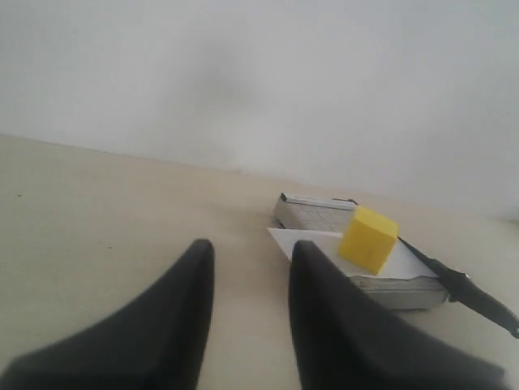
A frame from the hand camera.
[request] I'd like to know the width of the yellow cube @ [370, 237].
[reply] About 0.063 m, judging by the image.
